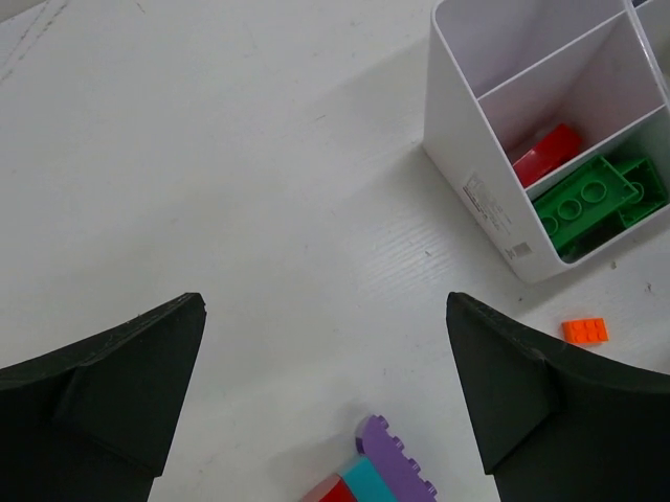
depth from camera for point (528, 277)
Reply in plain English.
Roughly 28 cm.
Is point (438, 256) nearer to the point the photo was taken from than point (181, 80)?
Yes
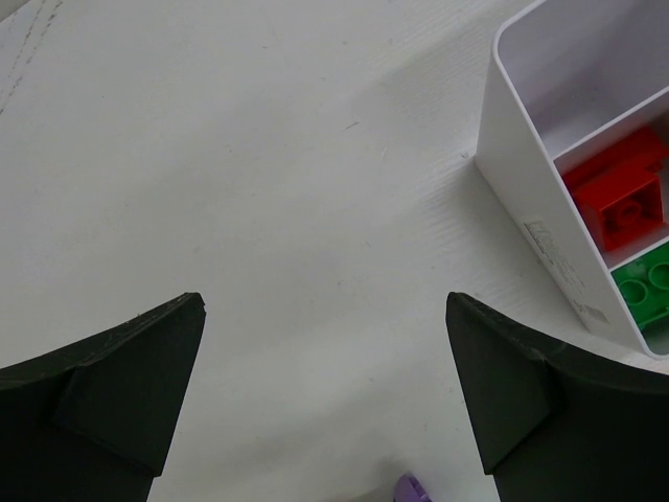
depth from camera for point (240, 259)
Reply in plain English.
Roughly 31 cm.
Is point (290, 412) nearer to the point the photo was taken from than point (130, 435)?
No
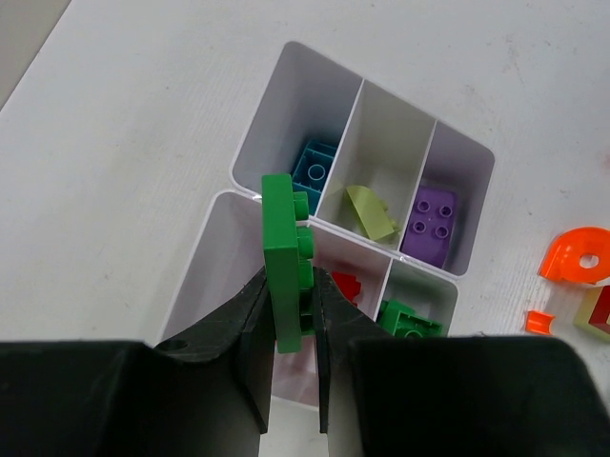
depth from camera for point (286, 373)
Reply in plain English.
Roughly 26 cm.
Is point (203, 149) nearer to the point the photo was taken from than point (415, 324)?
No
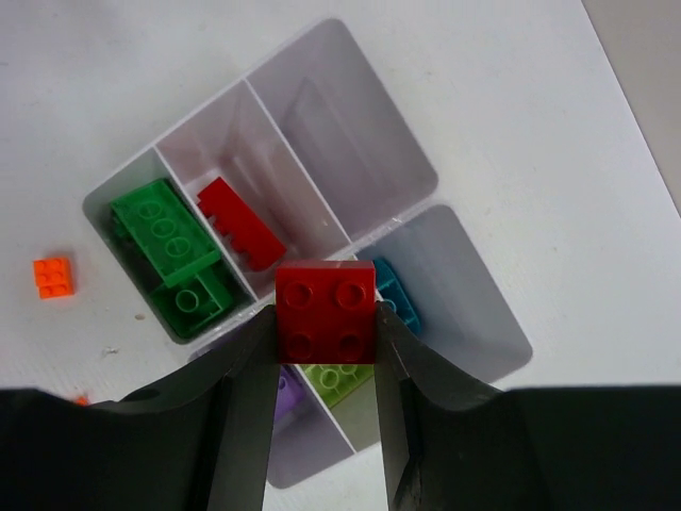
depth from camera for point (143, 113)
Reply in plain English.
Roughly 29 cm.
Is point (255, 165) nearer to the point the photo was taken from than point (408, 175)?
No
